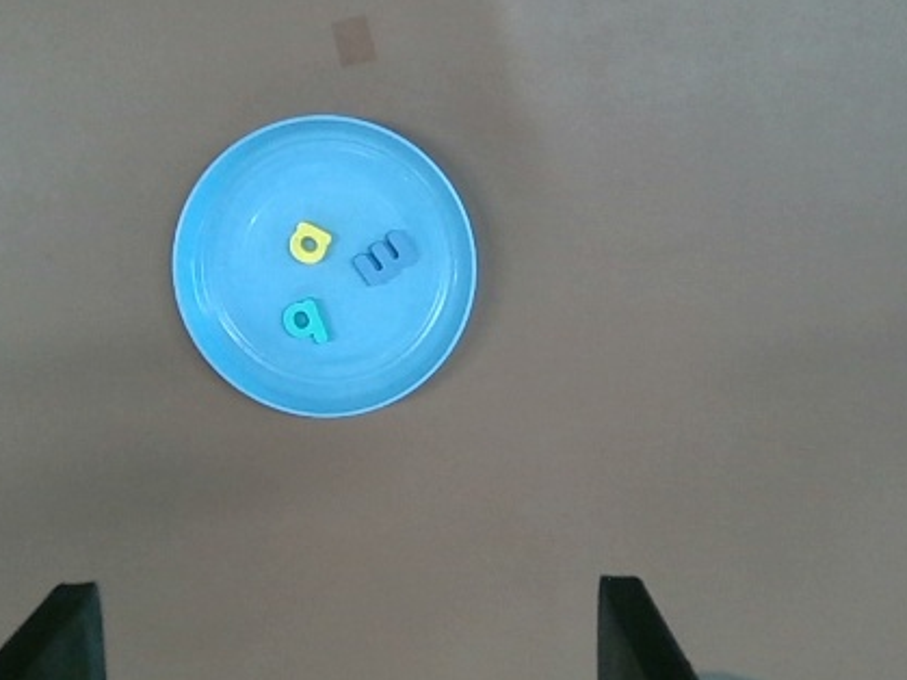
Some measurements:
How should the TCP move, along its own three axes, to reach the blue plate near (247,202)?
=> left 0.10 metres / up 0.08 metres / forward 0.40 metres
